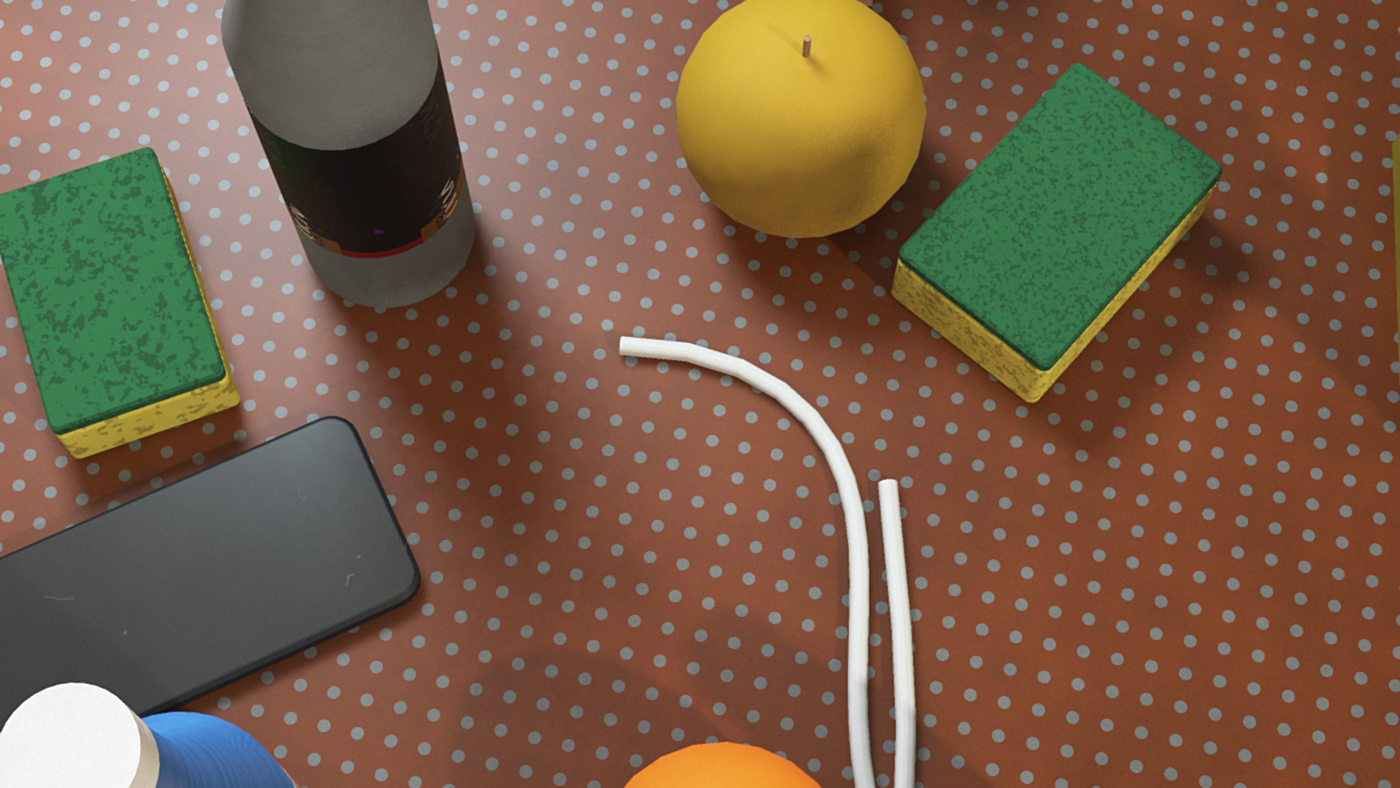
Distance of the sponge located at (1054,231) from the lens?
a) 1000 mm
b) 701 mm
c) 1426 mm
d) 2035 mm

b

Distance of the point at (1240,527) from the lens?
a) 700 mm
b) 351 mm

a

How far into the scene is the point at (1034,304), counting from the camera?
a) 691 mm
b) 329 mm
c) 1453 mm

a

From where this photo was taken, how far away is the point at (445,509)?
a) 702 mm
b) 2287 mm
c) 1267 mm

a

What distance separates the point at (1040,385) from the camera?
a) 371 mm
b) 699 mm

b

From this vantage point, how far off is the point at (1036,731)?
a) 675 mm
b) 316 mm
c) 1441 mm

a

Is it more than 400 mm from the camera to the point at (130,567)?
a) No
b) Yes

b

